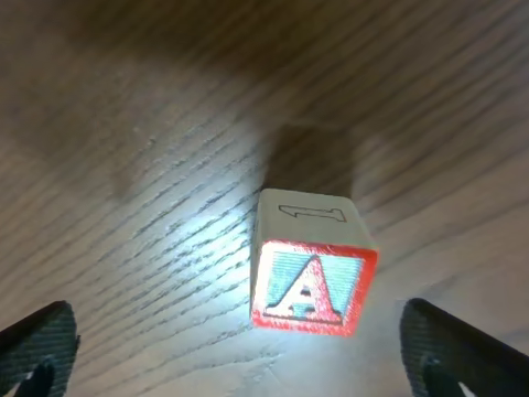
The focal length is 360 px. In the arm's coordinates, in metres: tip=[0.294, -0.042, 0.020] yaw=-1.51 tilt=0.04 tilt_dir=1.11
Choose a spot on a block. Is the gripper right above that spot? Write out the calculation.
Block: at (315, 251)
Where the gripper would land: (236, 259)
Error right in the image ~ 0.020 m
Error up in the image ~ 0.022 m
Image right, in the arm's axes = (cos(yaw), sin(yaw)) = (cos(-1.51), sin(-1.51)) = (0.061, -0.998)
Image up, in the arm's axes = (-sin(yaw), cos(yaw)) = (0.998, 0.061)
Move = error right * image right + error up * image up = 0.020 * (0.061, -0.998) + 0.022 * (0.998, 0.061) = (0.023, -0.019) m
New position = tip + move = (0.294, -0.042) + (0.023, -0.019) = (0.317, -0.061) m
Distance to move = sqrt(0.023**2 + (-0.019)**2) = 0.030 m
Lined up (within 0.02 m)? 0.030 >= 0.02, so no
